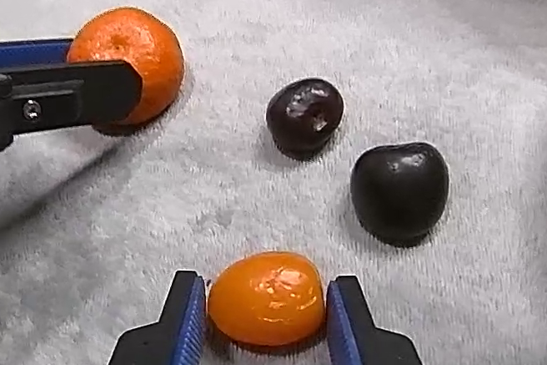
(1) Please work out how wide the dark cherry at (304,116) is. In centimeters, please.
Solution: 2.4cm wide.
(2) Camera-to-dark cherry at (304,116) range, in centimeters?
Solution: Close to 14.9cm.
